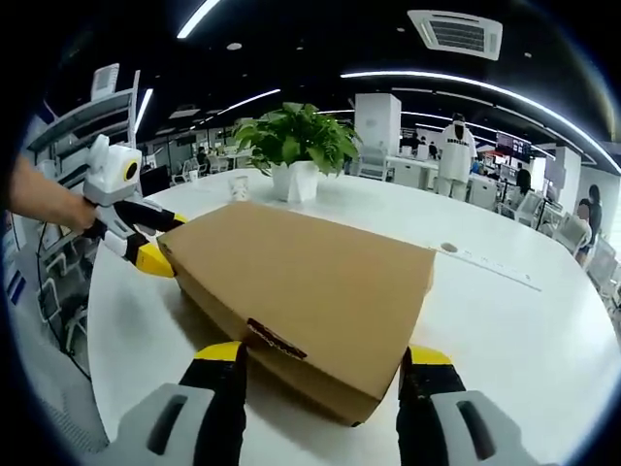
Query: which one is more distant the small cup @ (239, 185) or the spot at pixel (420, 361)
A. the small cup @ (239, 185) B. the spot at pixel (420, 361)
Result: A. the small cup @ (239, 185)
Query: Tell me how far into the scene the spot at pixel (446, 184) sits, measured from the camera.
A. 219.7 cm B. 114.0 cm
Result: A. 219.7 cm
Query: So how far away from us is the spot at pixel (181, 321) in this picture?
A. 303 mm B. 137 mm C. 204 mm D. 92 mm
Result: C. 204 mm
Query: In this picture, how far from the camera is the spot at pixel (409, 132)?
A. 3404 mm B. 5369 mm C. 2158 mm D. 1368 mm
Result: B. 5369 mm
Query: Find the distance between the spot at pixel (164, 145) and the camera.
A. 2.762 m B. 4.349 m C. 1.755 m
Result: B. 4.349 m
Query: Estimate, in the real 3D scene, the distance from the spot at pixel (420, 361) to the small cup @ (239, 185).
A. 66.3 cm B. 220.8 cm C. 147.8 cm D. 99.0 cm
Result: A. 66.3 cm
